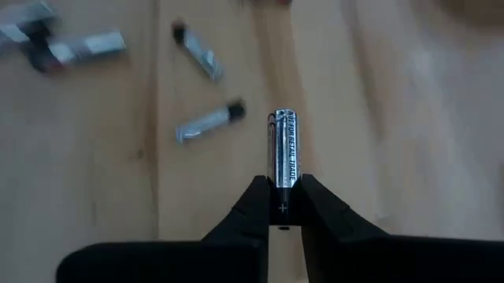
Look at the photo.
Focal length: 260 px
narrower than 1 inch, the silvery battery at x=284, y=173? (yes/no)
yes
